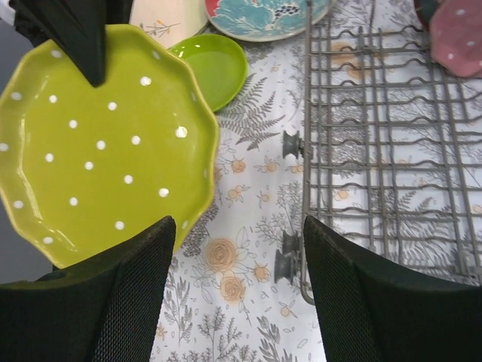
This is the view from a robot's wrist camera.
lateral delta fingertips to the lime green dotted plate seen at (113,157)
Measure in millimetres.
Should be 103 millimetres to the left.

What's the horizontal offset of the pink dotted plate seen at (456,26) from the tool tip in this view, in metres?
Estimate: 0.228 metres to the right.

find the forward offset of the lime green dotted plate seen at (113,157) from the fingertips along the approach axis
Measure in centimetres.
8.9 centimetres in the pointing direction.

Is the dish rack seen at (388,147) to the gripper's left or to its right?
Right, as far as I can tell.

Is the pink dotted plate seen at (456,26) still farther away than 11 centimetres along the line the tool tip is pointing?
Yes

